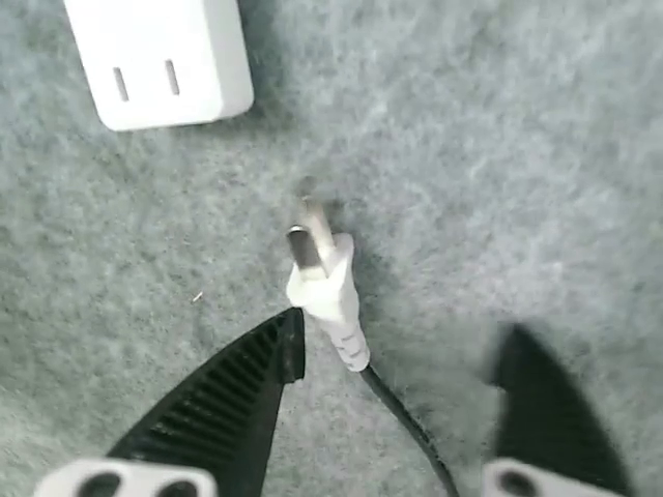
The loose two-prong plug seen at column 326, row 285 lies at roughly 113 mm from the camera.
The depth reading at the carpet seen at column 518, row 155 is 110 mm.
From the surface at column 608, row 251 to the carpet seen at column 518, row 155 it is 34 mm.
